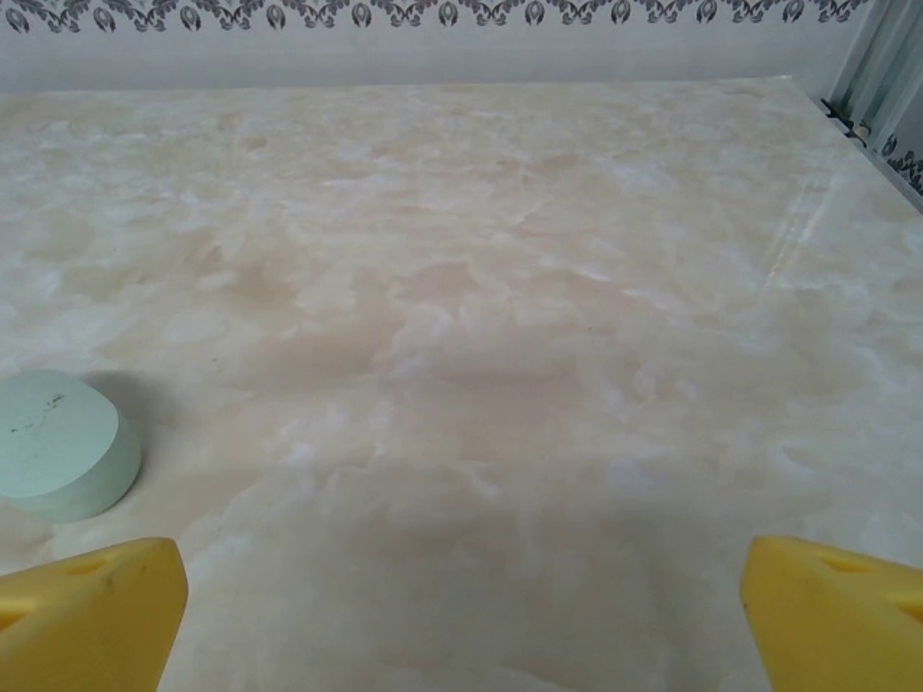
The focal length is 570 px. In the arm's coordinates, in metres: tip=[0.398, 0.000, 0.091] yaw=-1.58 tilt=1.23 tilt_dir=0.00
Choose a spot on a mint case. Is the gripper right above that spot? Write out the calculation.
Mint case: at (62, 444)
Spot straight below the gripper: below the picture
Offset right in the picture ≈ -0.127 m
Offset up in the picture ≈ 0.062 m
Picture right, in the arm's axes = (cos(yaw), sin(yaw)) = (cos(-1.58), sin(-1.58)) = (-0.009, -1.000)
Picture up, in the arm's axes = (-sin(yaw), cos(yaw)) = (1.000, -0.009)
Move = offset right · picture right + offset up · picture up = -0.127 · (-0.009, -1.000) + 0.062 · (1.000, -0.009) = (0.063, 0.126) m
Goal = tip + move = (0.398, 0.000) + (0.063, 0.126) = (0.461, 0.126) m
Length of the move = √(0.063² + 0.126²) = 0.141 m
Lined up (within 0.02 m)? 0.141 ≥ 0.02, so no
